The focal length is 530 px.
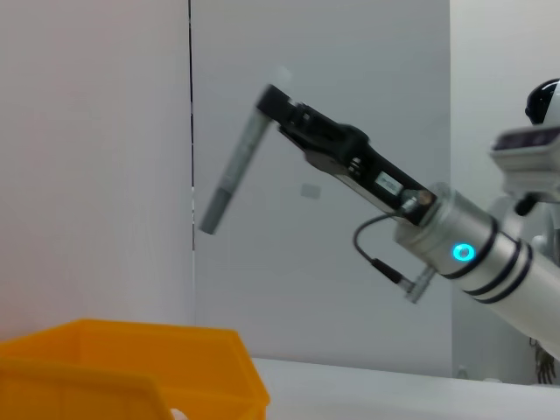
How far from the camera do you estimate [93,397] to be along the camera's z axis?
1.325 ft

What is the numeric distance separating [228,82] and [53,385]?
1.844 feet

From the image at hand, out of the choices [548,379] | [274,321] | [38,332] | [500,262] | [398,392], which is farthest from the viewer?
[548,379]

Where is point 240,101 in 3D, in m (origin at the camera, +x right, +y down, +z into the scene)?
(-0.053, -0.176, 0.848)

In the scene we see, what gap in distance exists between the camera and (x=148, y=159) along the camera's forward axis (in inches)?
29.89

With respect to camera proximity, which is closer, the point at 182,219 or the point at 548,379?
the point at 182,219

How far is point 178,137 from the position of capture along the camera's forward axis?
0.839 meters

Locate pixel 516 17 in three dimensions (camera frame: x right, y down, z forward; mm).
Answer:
(1031, -827, 2285)

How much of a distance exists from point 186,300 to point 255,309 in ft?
0.369

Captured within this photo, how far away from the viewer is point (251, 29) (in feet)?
2.751

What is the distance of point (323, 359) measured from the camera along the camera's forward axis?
0.816 metres

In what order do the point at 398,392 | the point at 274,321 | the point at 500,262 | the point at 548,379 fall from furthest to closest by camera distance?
the point at 548,379, the point at 274,321, the point at 398,392, the point at 500,262

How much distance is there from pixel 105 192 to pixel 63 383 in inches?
12.08

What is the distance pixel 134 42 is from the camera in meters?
0.734

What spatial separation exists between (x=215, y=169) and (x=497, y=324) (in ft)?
6.088

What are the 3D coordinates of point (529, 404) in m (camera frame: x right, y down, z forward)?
(0.299, 0.225, 0.629)

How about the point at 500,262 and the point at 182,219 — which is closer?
the point at 500,262

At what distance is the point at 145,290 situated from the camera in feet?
2.470

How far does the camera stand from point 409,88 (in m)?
0.775

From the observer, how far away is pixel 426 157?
2.530 ft

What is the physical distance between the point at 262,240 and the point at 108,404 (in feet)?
1.538

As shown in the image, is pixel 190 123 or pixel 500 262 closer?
pixel 500 262

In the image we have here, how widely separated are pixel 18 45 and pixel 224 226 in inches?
16.17
